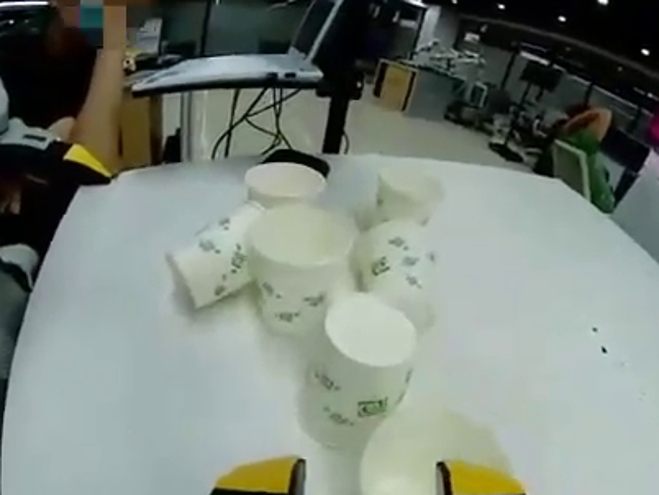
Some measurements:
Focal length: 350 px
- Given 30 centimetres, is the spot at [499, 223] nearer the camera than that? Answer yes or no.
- No.
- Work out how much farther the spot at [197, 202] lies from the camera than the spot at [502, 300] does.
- 6.9 centimetres.
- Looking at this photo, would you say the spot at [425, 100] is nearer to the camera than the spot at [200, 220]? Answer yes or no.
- No.
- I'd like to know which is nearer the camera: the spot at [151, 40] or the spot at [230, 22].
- The spot at [151, 40].
